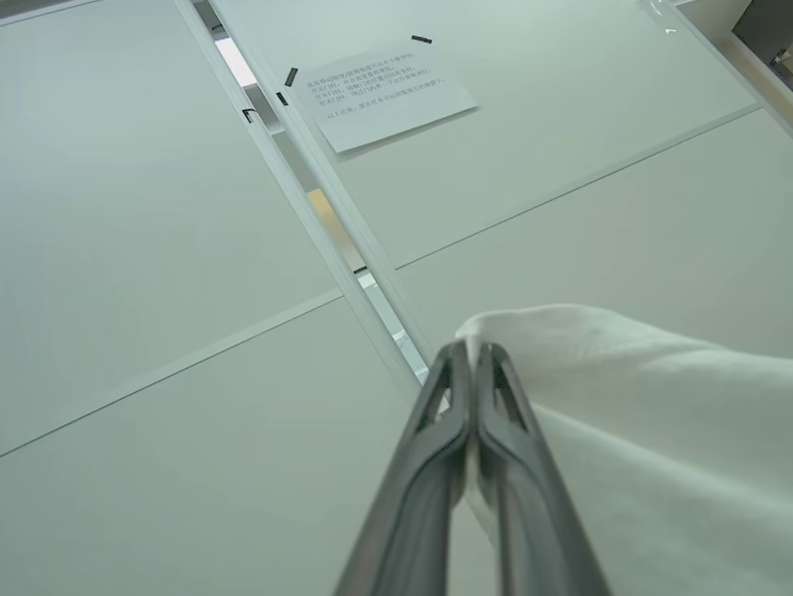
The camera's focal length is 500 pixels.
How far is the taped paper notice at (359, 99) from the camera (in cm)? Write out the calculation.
True size: about 24.5 cm
Endpoints: (304, 117), (450, 70)
Size in the image = sqrt((450 - 304)^2 + (117 - 70)^2) = 153 px
Depth = focal length * true size / size in the image = 500 * 24.5 / 153 = 80.1 cm
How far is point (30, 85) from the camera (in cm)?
64.5
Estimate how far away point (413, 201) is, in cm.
69.8
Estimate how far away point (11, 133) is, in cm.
61.5
